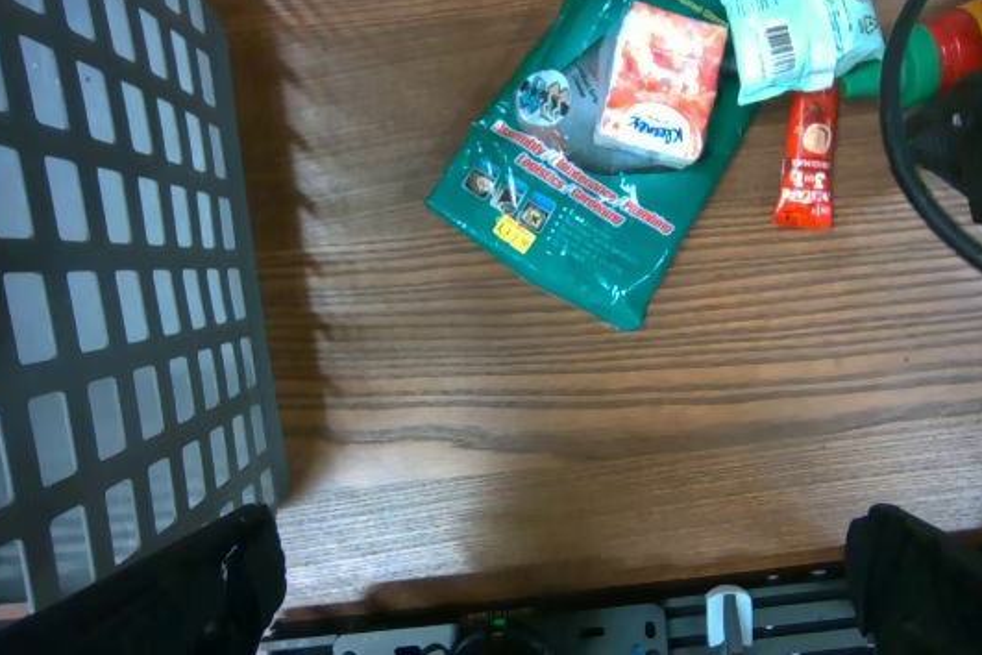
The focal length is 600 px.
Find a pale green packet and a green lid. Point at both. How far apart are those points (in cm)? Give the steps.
Pale green packet: pixel (807, 34), depth: about 31.1 cm
Green lid: pixel (923, 60), depth: about 30.5 cm
Gap across the image: about 6.0 cm
Depth gap = 31.1 - 30.5 = 0.6 cm
Straight-line distance = sqrt(gap across the image^2 + depth gap^2) = sqrt(6.0^2 + 0.6^2) = 6.0 cm
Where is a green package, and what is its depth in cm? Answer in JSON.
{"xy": [577, 208], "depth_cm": 33.2}
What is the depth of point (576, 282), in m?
0.341
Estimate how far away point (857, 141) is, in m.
0.352
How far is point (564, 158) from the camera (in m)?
0.327
